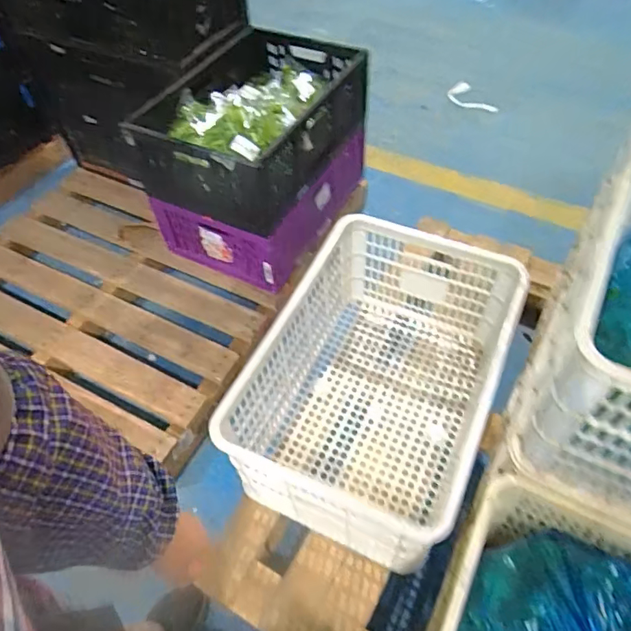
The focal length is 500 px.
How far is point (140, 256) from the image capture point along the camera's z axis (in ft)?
5.013

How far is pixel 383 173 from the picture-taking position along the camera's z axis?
1970 mm

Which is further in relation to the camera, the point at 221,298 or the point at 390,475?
the point at 221,298

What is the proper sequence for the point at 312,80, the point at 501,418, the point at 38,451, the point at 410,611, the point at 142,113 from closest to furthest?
the point at 38,451 → the point at 410,611 → the point at 501,418 → the point at 142,113 → the point at 312,80

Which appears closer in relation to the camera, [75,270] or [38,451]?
[38,451]

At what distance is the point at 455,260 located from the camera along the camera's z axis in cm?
112.4

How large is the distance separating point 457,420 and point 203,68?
1.185 metres

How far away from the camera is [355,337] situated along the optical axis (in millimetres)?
1292

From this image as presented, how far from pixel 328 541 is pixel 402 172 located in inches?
57.11

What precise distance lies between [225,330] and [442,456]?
66.3cm

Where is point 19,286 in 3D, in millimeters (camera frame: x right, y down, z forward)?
(-871, -87, 1468)

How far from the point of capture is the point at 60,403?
14.77 inches

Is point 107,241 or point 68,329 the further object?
point 107,241

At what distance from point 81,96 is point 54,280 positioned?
584mm

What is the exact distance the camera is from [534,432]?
711 millimetres

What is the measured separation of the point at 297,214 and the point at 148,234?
19.31 inches

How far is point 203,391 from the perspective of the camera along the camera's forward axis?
1270 mm

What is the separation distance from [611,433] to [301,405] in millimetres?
695

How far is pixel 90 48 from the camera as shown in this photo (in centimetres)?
141.6

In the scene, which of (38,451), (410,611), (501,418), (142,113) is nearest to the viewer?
(38,451)

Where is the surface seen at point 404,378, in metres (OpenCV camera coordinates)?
(0.219, 0.156, 1.227)

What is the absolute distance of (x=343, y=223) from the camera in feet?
3.677

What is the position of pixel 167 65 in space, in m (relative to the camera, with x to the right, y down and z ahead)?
(-0.415, -0.702, 1.397)
